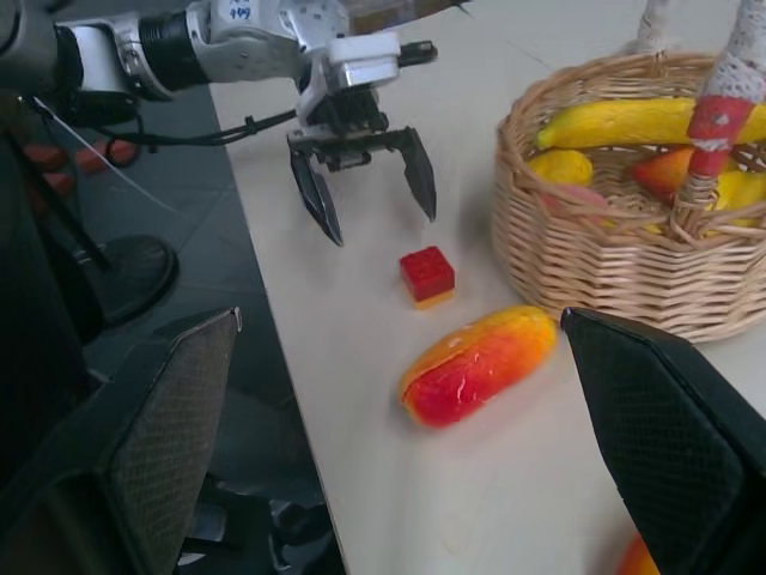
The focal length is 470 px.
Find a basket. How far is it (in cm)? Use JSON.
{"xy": [621, 270], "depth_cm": 25.8}
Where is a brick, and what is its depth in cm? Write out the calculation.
Pixel: (427, 277)
Edge pixels: (417, 252), (441, 300)
Size in pixels = sqrt((441 - 417)^2 + (300 - 252)^2) = 54 px
Actual size ≈ 3.8 cm
Distance from the camera = focal length * actual size / size in pixels = 470 * 3.8 / 54 = 33.1 cm
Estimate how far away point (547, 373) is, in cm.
28.6
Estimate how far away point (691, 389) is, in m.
0.064
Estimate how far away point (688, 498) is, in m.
0.063
